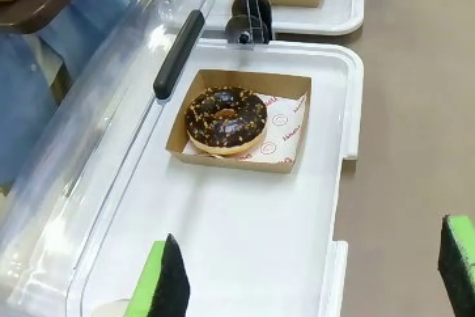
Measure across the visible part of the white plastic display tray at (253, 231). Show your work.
True span ~ 23.4 cm
Opposite edges: (105, 205), (331, 233)
Apparent span = sqrt((331 - 105)**2 + (233 - 205)**2) = 228 px
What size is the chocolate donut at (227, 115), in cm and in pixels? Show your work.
True span ~ 9.3 cm
Opposite edges: (186, 121), (266, 121)
Apparent span = 266 - 186 = 80 px
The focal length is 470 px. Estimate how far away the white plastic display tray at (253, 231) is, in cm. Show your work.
Distance = focal length * true span / apparent span = 470 * 23.4 / 228 = 48.2 cm
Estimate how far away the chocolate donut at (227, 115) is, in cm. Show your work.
Distance = focal length * true span / apparent span = 470 * 9.3 / 80 = 54.6 cm
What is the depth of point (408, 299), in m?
0.415
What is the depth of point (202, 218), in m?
0.463
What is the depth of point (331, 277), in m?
0.415
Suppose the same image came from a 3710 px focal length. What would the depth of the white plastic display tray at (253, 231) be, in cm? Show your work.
Distance = focal length * true span / apparent span = 3710 * 23.4 / 228 = 380.8 cm
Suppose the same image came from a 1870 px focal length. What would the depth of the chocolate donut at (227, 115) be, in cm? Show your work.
Distance = focal length * true span / apparent span = 1870 * 9.3 / 80 = 217.4 cm
